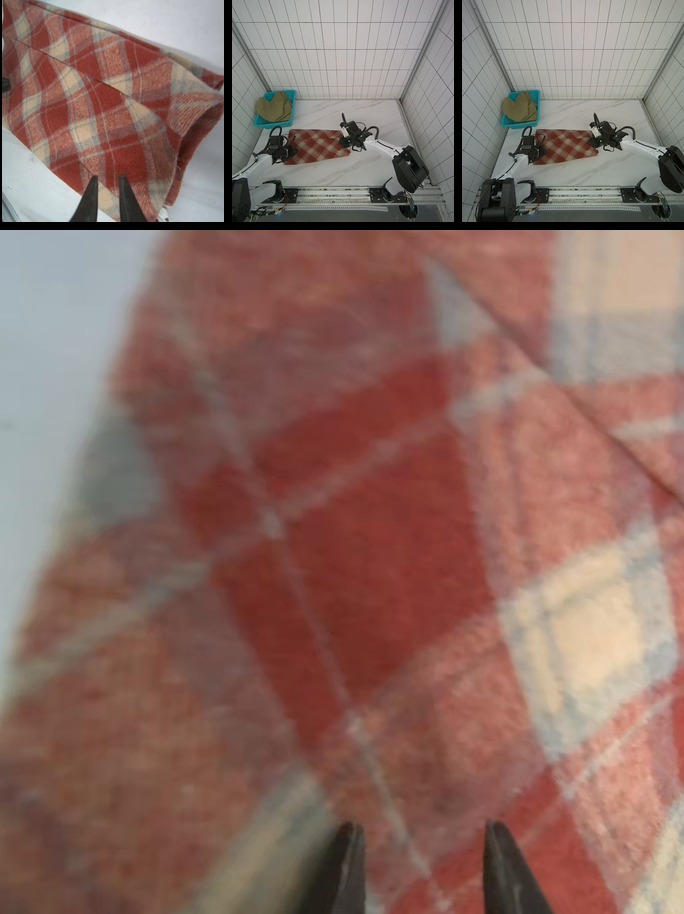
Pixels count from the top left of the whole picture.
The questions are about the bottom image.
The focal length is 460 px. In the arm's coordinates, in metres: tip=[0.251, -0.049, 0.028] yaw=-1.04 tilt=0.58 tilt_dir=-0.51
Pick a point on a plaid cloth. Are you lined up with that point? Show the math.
Plaid cloth: at (374, 562)
Spot straight below the gripper: (398, 831)
Error right in the image ~ -0.005 m
Error up in the image ~ 0.055 m
Image right, in the arm's axes = (cos(yaw), sin(yaw)) = (cos(-1.04), sin(-1.04)) = (0.506, -0.862)
Image up, in the arm's axes = (-sin(yaw), cos(yaw)) = (0.862, 0.506)
Move = error right * image right + error up * image up = -0.005 * (0.506, -0.862) + 0.055 * (0.862, 0.506) = (0.045, 0.032) m
Target = tip + move = (0.251, -0.049) + (0.045, 0.032) = (0.296, -0.017) m
Distance to move = sqrt(0.045**2 + 0.032**2) = 0.055 m
Lined up (within 0.02 m)? 0.055 >= 0.02, so no
